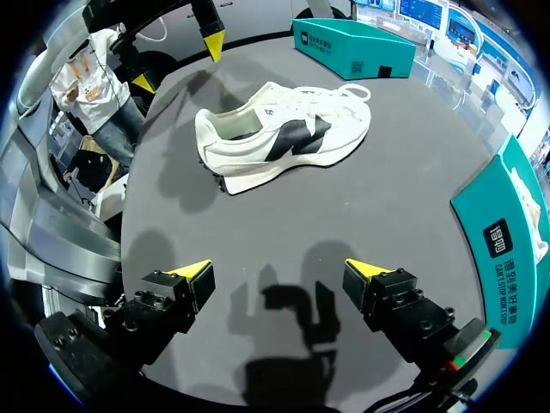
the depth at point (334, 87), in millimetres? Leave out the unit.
388

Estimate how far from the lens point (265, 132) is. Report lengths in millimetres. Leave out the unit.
207

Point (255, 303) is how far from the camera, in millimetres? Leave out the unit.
200

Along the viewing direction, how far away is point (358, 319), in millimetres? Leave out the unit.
173

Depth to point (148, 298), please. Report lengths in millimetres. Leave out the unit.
54

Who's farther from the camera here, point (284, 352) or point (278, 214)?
point (278, 214)

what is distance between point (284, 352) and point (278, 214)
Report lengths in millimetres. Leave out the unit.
189

